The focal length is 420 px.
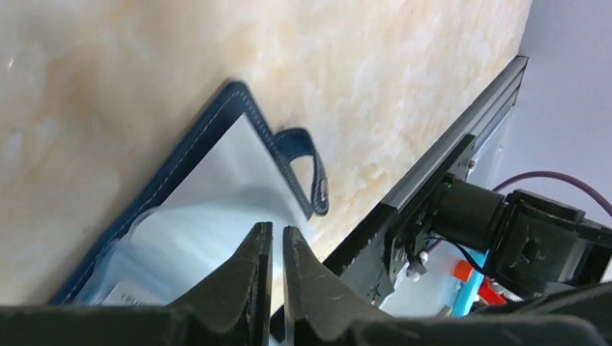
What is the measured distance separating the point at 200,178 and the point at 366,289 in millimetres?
263

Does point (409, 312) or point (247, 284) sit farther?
point (409, 312)

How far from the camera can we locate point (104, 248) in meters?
0.133

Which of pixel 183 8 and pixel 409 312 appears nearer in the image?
pixel 183 8

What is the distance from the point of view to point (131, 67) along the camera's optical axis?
12.2cm

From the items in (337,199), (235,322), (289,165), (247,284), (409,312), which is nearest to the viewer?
(235,322)

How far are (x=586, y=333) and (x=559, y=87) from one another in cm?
68.7

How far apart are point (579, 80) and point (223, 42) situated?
1.998ft

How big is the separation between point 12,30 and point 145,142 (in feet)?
0.167

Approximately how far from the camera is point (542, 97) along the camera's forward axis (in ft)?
2.096

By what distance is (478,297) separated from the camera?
92.1 centimetres

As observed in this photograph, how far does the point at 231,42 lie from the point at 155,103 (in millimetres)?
38

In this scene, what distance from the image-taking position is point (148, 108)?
0.132 m

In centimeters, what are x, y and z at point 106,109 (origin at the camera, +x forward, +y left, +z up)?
(12.0, 5.9, 1.9)

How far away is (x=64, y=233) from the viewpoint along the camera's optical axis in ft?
0.399

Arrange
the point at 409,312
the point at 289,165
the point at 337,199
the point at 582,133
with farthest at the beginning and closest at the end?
the point at 582,133 > the point at 409,312 > the point at 337,199 > the point at 289,165

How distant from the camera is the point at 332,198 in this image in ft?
0.875

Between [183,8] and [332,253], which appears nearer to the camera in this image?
[183,8]

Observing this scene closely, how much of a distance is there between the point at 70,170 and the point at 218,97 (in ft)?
0.192

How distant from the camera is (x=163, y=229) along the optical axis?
0.147 meters

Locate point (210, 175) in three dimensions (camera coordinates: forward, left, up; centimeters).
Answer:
(15.9, 3.7, -0.1)

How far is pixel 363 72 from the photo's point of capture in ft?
0.790

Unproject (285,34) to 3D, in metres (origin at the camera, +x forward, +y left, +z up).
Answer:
(0.175, 0.009, 0.058)
